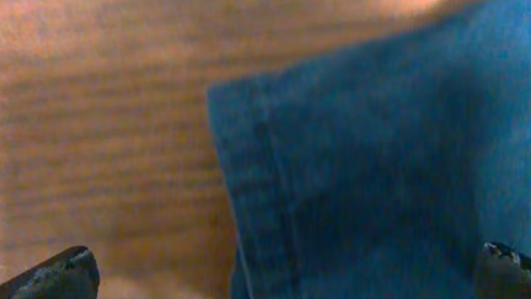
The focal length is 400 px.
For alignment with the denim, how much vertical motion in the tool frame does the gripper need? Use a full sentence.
The TCP, moving up or down in the tool frame to center on the denim, needs to go 0.9 inches up.

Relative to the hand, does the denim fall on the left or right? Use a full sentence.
The side of the gripper that the denim is on is the right.

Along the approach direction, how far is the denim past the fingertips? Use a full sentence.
Along where the gripper points, the separation between its tips and the denim is 1.0 inches.

